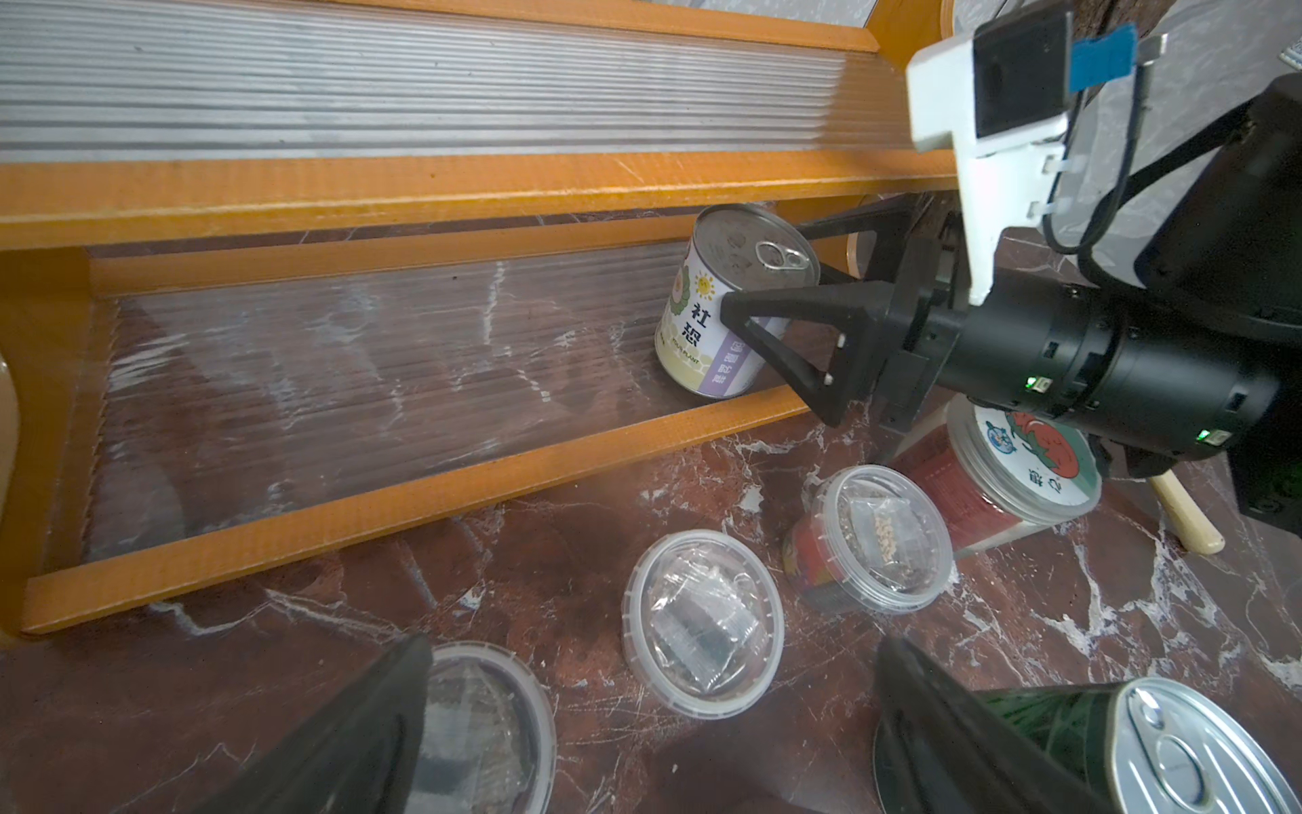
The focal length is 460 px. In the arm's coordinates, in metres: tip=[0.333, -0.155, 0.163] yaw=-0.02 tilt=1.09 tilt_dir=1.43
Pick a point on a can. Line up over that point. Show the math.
Can: pixel (703, 330)
Going straight down, the gripper lands at: (574, 706)
Error right in the image ≈ 0.053 m
Error up in the image ≈ 0.174 m
Image right, in the arm's axes = (cos(yaw), sin(yaw)) = (cos(-0.02), sin(-0.02)) = (1.000, -0.020)
Image up, in the arm's axes = (-sin(yaw), cos(yaw)) = (0.020, 1.000)
Move = error right × image right + error up × image up = 0.053 × (1.000, -0.020) + 0.174 × (0.020, 1.000) = (0.056, 0.173) m
Target = tip + move = (0.333, -0.155) + (0.056, 0.173) = (0.389, 0.018) m
Distance to move = √(0.056² + 0.173²) = 0.182 m
Lined up to begin with (within 0.02 m)? 0.182 ≥ 0.02, so no
